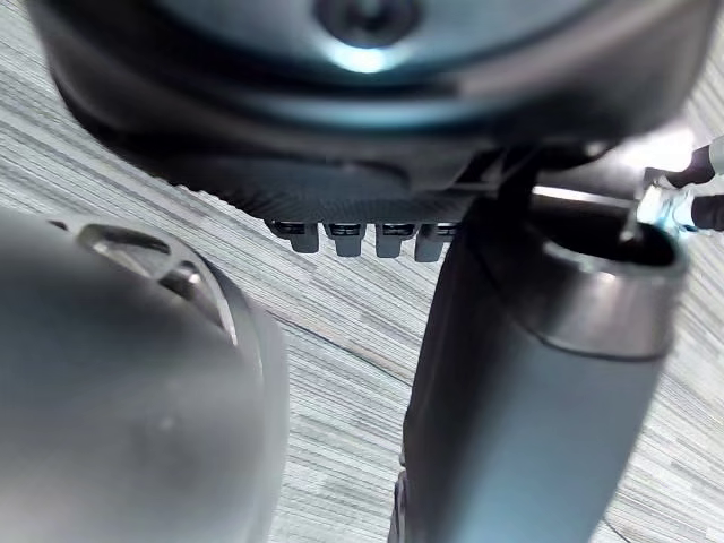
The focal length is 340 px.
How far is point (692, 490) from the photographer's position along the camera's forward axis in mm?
955

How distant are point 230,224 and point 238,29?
0.558m

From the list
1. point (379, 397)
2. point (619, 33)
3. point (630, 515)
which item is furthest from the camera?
point (630, 515)

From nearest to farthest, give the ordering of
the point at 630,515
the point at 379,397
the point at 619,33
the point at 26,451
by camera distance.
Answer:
1. the point at 619,33
2. the point at 26,451
3. the point at 379,397
4. the point at 630,515

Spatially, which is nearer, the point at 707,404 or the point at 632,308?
the point at 632,308

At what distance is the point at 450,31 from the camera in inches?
1.55

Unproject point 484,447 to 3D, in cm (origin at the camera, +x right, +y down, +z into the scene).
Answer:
(1.5, 2.2, 4.7)

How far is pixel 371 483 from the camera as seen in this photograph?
636 mm

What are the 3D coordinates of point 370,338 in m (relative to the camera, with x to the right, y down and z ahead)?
(-0.011, 0.092, 0.636)

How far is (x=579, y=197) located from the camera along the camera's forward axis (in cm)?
4.7

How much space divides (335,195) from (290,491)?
2.133 feet

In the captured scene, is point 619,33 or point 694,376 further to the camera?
point 694,376

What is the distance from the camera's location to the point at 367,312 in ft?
2.082

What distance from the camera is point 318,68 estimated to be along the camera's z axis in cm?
4.1

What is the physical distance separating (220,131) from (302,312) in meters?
0.555

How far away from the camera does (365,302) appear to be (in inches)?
24.97

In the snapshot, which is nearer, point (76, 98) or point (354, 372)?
point (76, 98)

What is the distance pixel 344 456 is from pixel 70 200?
58.6cm

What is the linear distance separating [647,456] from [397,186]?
118.2 cm

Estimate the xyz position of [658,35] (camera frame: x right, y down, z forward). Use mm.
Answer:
(29, -26, 33)

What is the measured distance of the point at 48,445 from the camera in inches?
4.90

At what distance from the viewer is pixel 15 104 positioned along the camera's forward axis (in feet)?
1.452

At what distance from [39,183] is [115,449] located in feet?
1.671
